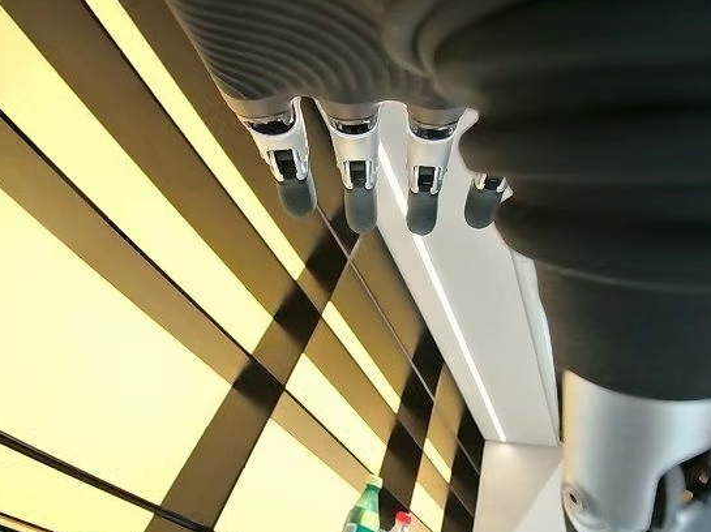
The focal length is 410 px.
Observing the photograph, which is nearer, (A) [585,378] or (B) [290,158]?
(A) [585,378]

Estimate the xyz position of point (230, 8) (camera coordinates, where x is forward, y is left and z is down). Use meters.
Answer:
(0.076, 0.021, -0.044)

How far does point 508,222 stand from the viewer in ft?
0.224

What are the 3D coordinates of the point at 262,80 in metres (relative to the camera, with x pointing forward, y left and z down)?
(0.093, 0.019, -0.039)

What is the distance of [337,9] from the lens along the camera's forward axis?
7.0 centimetres

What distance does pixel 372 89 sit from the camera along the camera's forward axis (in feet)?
0.286

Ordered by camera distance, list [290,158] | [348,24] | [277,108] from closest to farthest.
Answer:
1. [348,24]
2. [277,108]
3. [290,158]

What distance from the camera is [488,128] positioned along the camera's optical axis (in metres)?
0.062

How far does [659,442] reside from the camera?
0.238 feet

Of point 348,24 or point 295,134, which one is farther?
point 295,134

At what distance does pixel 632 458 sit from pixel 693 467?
0.039 feet

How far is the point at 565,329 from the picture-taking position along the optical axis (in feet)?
0.239

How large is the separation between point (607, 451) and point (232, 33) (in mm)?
111

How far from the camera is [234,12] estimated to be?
3.02 inches

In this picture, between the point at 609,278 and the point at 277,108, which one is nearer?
the point at 609,278

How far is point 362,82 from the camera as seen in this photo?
85mm

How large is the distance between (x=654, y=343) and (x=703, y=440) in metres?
0.026

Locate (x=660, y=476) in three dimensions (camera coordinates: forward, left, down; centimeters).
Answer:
(7.8, -6.3, 4.4)

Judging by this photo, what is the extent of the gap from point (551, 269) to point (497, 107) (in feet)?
0.090

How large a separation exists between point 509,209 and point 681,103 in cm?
2.6

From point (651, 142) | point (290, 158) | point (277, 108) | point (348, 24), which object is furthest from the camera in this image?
point (290, 158)

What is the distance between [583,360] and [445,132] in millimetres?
99

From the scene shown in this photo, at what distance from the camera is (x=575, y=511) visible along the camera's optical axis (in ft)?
0.314
